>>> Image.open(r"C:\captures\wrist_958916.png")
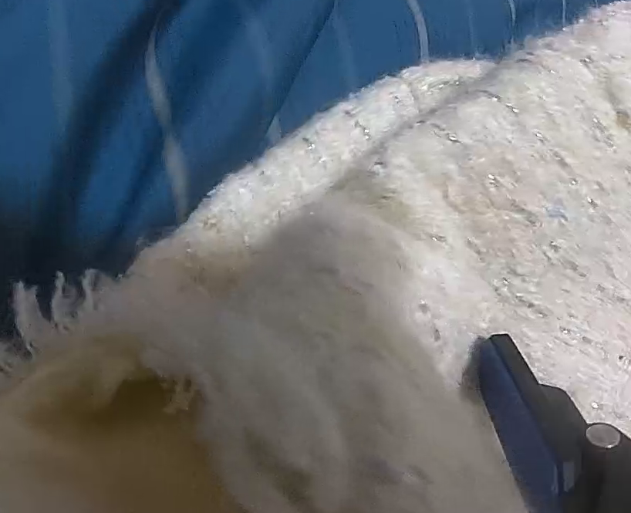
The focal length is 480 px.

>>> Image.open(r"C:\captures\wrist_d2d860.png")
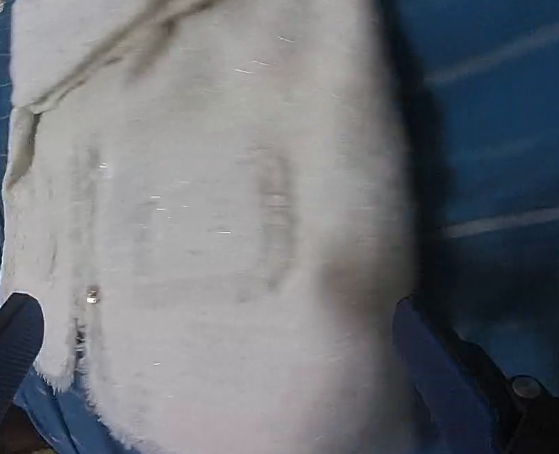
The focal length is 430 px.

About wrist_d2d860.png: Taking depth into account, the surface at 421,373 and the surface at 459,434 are two centimetres apart.
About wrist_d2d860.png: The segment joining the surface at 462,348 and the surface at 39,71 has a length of forty centimetres.
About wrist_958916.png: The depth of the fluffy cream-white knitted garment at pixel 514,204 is twelve centimetres.
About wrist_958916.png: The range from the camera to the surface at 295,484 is ten centimetres.
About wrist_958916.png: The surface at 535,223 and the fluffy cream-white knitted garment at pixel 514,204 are one centimetre apart.
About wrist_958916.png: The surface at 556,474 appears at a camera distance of seven centimetres.
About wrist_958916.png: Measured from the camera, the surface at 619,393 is thirteen centimetres away.
